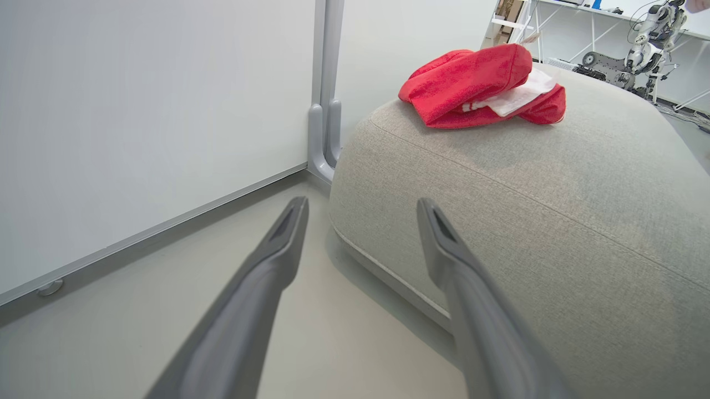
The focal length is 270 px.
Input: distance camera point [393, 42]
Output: 779 millimetres
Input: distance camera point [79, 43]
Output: 309 millimetres
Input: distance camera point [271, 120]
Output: 592 millimetres
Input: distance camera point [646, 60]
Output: 1997 millimetres
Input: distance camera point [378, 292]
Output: 555 millimetres
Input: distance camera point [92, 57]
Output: 325 millimetres
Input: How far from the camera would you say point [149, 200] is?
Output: 471 millimetres
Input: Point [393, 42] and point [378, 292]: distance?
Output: 686 millimetres
